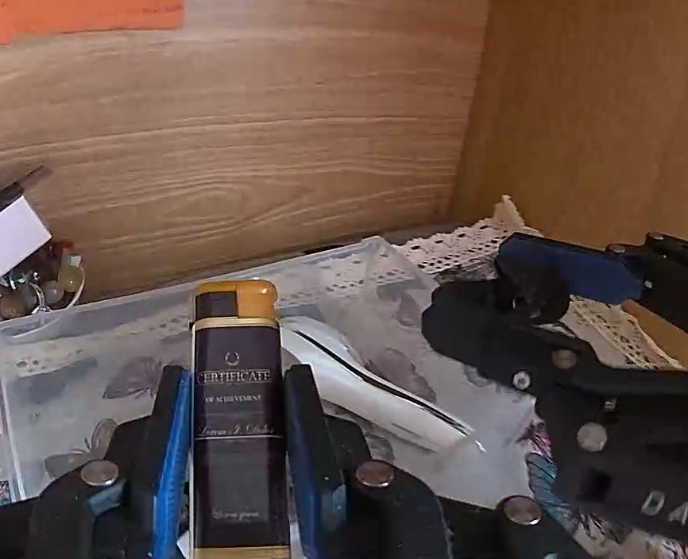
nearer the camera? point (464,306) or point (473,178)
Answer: point (464,306)
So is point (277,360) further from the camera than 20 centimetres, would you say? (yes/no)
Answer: no
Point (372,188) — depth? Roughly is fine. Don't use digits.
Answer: forty-nine centimetres
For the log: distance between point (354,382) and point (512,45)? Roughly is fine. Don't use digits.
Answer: thirty-seven centimetres
